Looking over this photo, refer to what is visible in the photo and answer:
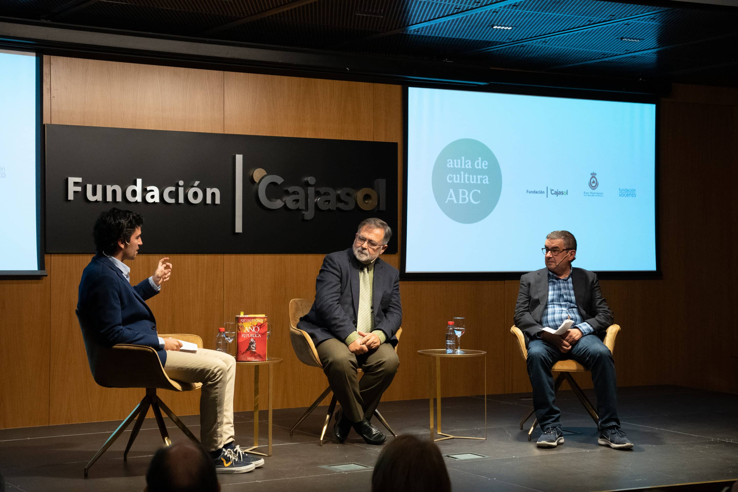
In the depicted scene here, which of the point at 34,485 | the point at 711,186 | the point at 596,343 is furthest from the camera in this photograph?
the point at 711,186

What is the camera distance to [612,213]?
755 centimetres

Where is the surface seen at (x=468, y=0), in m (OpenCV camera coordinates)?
(0.61, -1.52, 5.25)

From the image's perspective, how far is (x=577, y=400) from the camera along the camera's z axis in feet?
22.9

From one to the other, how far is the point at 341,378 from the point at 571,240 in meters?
1.79

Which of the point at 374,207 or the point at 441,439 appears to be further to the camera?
the point at 374,207

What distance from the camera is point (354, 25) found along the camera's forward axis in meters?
5.84

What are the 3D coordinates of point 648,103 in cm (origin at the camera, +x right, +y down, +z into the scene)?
(255, -130, 775)

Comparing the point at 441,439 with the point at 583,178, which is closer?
the point at 441,439

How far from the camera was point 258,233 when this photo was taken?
20.7 ft

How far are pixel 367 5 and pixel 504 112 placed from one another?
2200 mm

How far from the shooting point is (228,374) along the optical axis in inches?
175

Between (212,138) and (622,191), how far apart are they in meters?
3.71

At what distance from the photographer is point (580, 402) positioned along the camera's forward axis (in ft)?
21.4

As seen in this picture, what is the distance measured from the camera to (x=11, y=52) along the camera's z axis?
5523mm

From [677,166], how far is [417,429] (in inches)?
155

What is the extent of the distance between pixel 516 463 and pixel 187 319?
8.72ft

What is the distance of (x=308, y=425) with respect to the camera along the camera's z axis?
5.82 m

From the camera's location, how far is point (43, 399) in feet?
18.7

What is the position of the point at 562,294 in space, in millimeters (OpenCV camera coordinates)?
(1272, 319, 5594)

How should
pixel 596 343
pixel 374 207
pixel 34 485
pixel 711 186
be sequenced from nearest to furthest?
pixel 34 485
pixel 596 343
pixel 374 207
pixel 711 186

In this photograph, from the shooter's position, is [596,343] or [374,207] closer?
[596,343]

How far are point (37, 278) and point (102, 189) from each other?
0.73 meters
